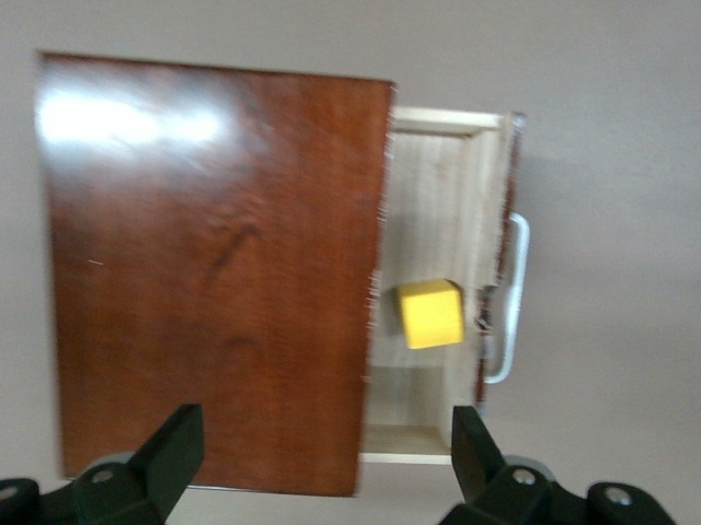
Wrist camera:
How distant is the point at (287,153) from the point at (440,267)? Answer in centimeters. Leave out the unit.
=> 19.7
How distant is the point at (623,473) from the point at (8,314)? Answer in centimeters. Leave out the unit.
=> 87.4
How distant is the point at (324,231) from the point at (399,32)? Answer in centimeters. Leave out the unit.
=> 31.0
Of the two, the point at (440,267) and the point at (357,380), which one is farther back?
=> point at (440,267)
Quick one: the point at (324,231) or the point at (623,473), which is farther out from the camera?
=> point at (623,473)
depth from camera for the point at (8,314)
Answer in centimeters. Leave out the unit.
=> 55.5
distance camera the point at (287,153)
Answer in centimeters. Leave out the unit.
=> 31.2
